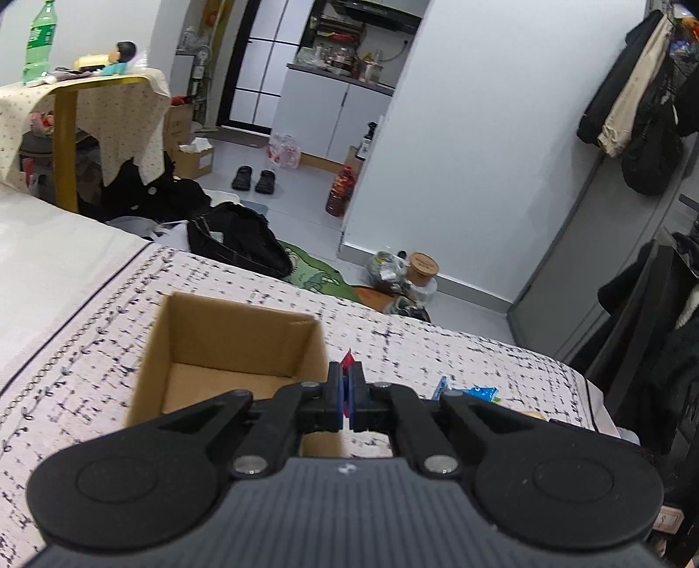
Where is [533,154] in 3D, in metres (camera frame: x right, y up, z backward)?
(0.790, 0.577, -1.115)

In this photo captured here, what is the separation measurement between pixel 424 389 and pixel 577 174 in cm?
134.0

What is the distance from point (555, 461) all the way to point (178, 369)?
0.352 metres

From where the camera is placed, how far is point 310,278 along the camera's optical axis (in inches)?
51.73

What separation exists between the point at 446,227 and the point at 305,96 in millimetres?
1604

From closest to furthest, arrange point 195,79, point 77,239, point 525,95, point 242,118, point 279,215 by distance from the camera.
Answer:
1. point 77,239
2. point 525,95
3. point 279,215
4. point 195,79
5. point 242,118

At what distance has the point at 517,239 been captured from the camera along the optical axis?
1.350m

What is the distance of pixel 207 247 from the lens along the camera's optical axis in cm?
95.1

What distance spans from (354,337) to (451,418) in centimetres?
36.5

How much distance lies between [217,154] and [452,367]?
2.353m

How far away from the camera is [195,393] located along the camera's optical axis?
0.302 metres

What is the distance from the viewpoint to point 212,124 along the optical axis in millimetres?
2654

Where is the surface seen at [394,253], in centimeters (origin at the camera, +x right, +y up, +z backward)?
(22.8, 17.8, -149.3)

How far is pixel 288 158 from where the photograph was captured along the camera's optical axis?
2.209 m

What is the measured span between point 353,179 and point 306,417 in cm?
173.2

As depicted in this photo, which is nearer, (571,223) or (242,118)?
(571,223)

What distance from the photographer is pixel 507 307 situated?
5.092 ft

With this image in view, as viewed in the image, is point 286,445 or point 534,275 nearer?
point 286,445

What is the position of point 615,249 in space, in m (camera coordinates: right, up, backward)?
(1.018, 0.160, -0.904)

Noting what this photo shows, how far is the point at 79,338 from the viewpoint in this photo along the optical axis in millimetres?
296

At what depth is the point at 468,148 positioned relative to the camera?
116.4 centimetres

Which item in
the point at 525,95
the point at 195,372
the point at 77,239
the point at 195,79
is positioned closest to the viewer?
the point at 195,372

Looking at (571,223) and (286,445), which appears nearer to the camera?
(286,445)
